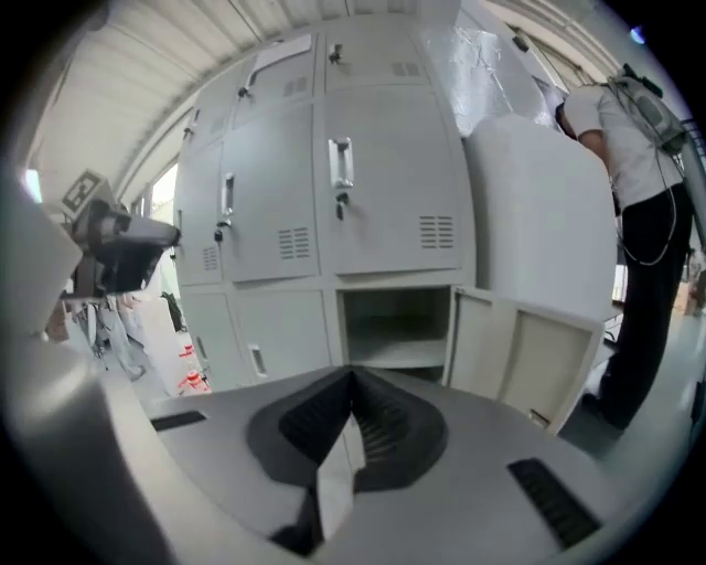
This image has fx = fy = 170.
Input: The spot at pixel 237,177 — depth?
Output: 12.8 in
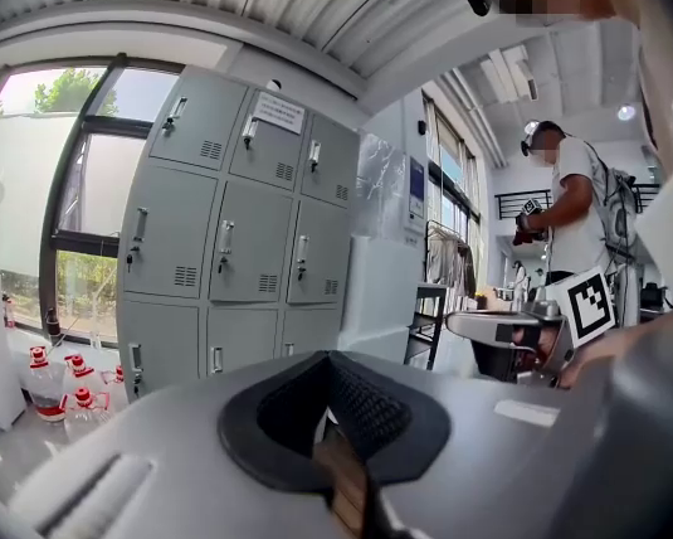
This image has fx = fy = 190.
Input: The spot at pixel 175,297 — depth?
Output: 20.0 in
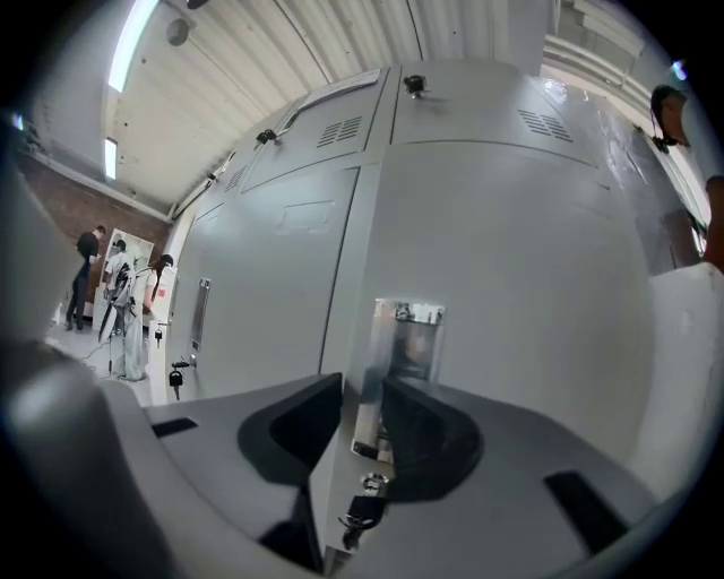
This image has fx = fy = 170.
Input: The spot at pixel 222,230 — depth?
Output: 9.8 in
